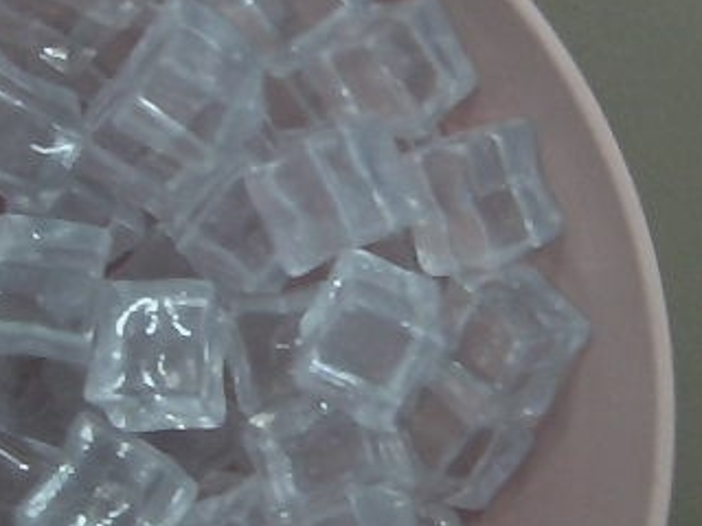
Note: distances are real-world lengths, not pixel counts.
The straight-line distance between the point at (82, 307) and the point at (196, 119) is 4.2 cm.
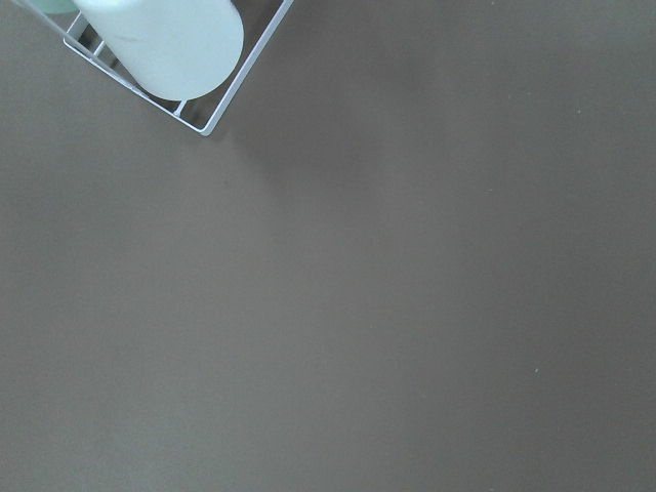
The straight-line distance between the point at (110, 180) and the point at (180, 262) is 8.7 cm.
